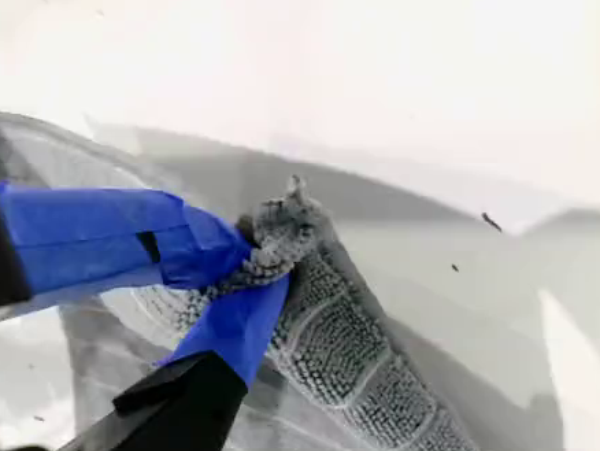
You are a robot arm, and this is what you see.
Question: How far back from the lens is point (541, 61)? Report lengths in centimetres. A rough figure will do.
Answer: The depth is 17cm.

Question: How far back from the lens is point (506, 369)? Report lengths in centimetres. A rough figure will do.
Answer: The depth is 20cm.

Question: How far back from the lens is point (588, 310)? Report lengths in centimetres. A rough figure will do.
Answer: The depth is 18cm.

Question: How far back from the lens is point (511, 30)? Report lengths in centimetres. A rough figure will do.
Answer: The depth is 17cm.

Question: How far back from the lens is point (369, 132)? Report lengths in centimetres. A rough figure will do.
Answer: The depth is 21cm.

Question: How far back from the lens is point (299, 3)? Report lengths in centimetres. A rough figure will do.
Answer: The depth is 21cm.

